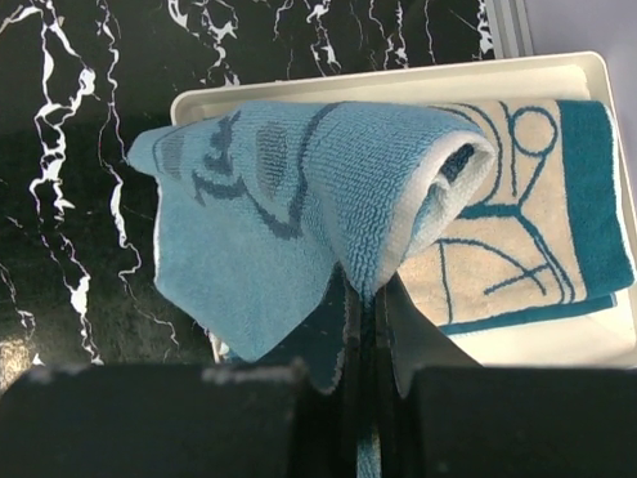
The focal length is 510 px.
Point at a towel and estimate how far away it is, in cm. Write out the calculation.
Pixel: (537, 249)
Opposite edges: (493, 101), (524, 323)
Span in the image = √((524 − 493)² + (323 − 101)²) = 224 px
True span ≈ 19.0 cm
Depth = focal length × true span / span in the image = 510 × 19.0 / 224 = 43.3 cm
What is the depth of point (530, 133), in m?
0.434
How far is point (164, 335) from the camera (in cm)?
38.7
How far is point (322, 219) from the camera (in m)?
0.139
